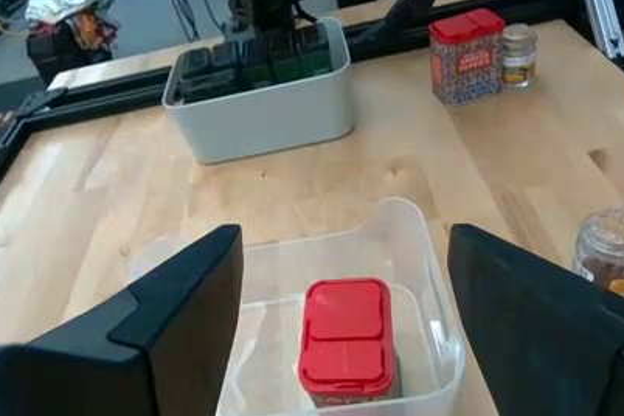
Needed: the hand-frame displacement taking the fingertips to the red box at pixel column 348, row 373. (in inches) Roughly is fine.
Right 1 in; down 5 in; forward 4 in
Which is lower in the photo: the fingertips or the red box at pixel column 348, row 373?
The red box at pixel column 348, row 373
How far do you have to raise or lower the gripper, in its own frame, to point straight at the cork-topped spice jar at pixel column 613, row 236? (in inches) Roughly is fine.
Down 4 in
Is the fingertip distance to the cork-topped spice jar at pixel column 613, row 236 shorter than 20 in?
Yes
